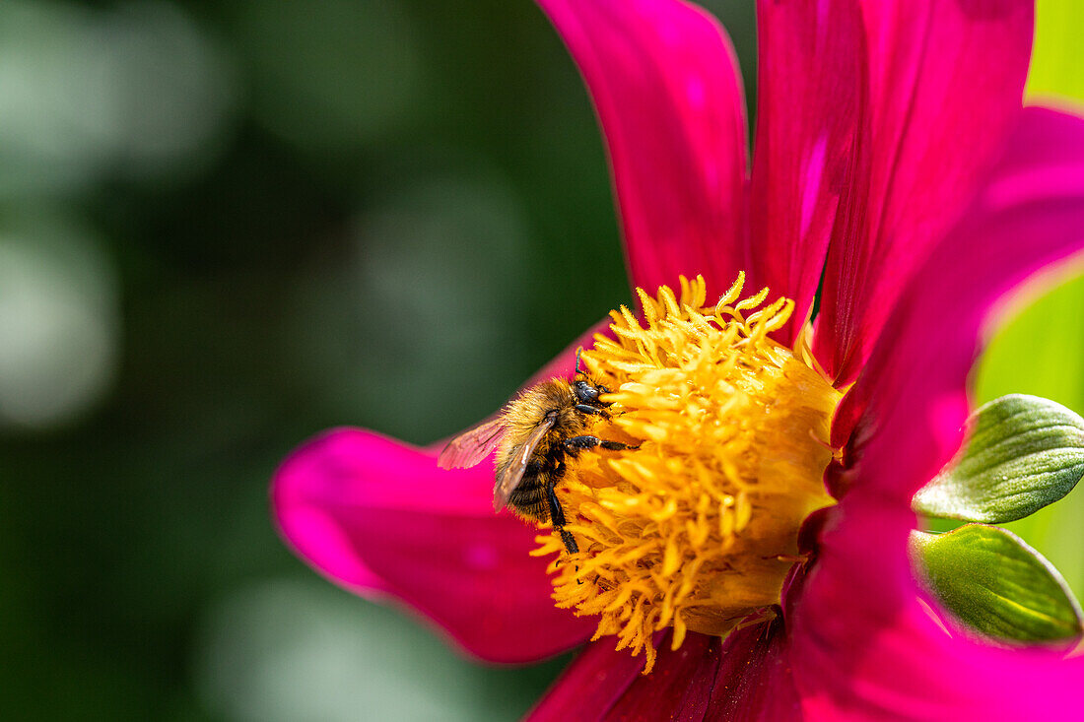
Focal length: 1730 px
Input: What's the end-to-end length of the orange-yellow floret at (694, 469)?
Output: ~1.1 in.
Input: Along the viewing direction, how far away is the orange-yellow floret at (694, 469)?
Output: ~4.7 in.
Input: What is the distance between the bee at (537, 444) and the orange-yellow floret at (694, 469), measured point to point?
Output: ~0.5 in.
Input: In this picture, how far from the camera is the bee at (537, 444)?
Output: ~5.0 in.
Input: camera to the pink petal at (424, 537) distance pls
Output: ~5.6 in.
